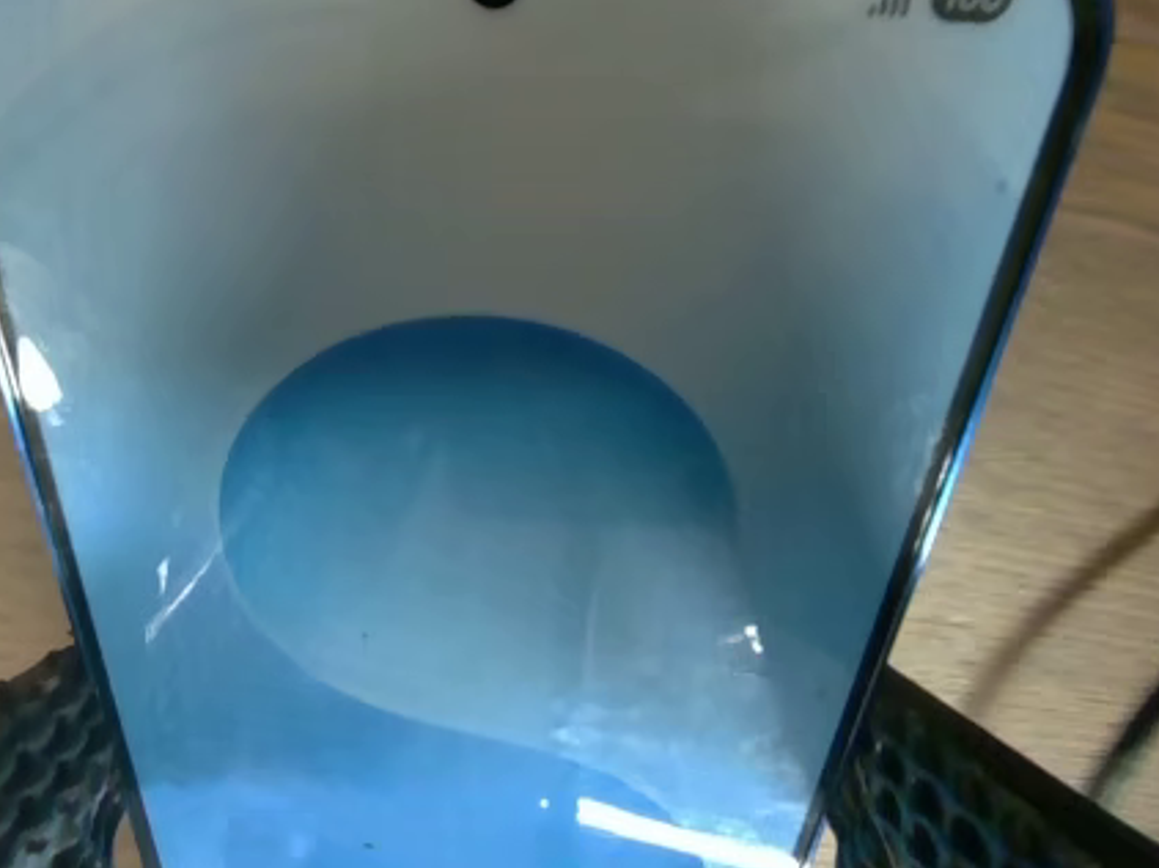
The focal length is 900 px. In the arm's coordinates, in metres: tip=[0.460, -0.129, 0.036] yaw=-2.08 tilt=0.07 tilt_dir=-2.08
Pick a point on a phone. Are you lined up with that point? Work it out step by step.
Phone: pixel (501, 204)
Going straight down, the gripper lands at: (485, 703)
Gap right in the picture ~ 0.001 m
Gap up in the picture ~ 0.056 m
Picture right, in the arm's axes = (cos(yaw), sin(yaw)) = (cos(-2.08), sin(-2.08)) = (-0.487, -0.873)
Picture up, in the arm's axes = (-sin(yaw), cos(yaw)) = (0.873, -0.487)
Move = gap right * picture right + gap up * picture up = 0.001 * (-0.487, -0.873) + 0.056 * (0.873, -0.487) = (0.048, -0.028) m
New position = tip + move = (0.460, -0.129) + (0.048, -0.028) = (0.508, -0.157) m
Length of the move = sqrt(0.048**2 + (-0.028)**2) = 0.056 m
Lined up (within 0.02 m)? 0.056 >= 0.02, so no
